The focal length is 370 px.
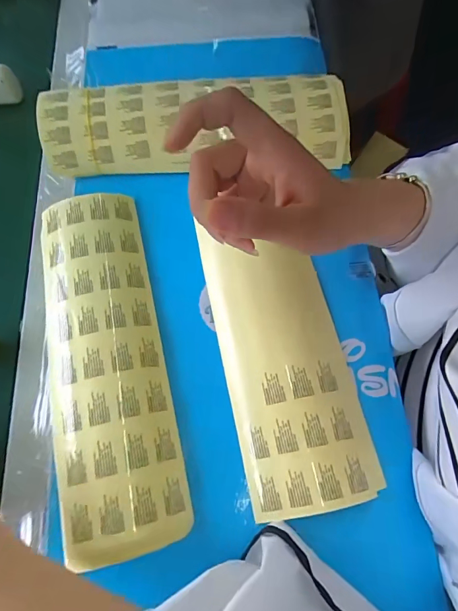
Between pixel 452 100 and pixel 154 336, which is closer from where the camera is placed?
pixel 154 336

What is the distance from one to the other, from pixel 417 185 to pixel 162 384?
258 mm

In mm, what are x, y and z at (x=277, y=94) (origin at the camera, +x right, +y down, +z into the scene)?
(50, -216, 382)

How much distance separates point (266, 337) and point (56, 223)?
0.231 meters

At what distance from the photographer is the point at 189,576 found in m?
0.258

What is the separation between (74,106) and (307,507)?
1.396 ft

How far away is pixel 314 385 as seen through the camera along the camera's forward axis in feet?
0.995

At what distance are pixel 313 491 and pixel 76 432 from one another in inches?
7.35

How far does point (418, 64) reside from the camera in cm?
111.2

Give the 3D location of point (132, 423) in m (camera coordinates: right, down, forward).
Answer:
(-0.075, 0.092, 0.292)

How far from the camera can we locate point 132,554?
263 millimetres

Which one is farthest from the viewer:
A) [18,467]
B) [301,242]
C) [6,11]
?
[6,11]

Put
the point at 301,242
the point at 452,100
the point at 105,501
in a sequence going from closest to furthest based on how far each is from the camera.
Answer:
the point at 301,242 → the point at 105,501 → the point at 452,100

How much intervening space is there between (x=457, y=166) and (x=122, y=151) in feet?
1.011

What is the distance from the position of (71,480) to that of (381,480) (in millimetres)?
237

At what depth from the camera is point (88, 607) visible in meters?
0.219

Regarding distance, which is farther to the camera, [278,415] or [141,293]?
[141,293]

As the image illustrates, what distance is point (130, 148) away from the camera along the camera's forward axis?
38.0 cm

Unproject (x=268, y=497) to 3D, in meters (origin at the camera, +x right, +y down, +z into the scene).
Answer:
(0.030, 0.147, 0.285)

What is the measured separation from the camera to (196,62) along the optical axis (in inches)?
19.51

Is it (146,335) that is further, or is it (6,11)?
(6,11)

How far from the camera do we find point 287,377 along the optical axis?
1.000 ft

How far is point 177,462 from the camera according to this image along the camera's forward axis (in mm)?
294
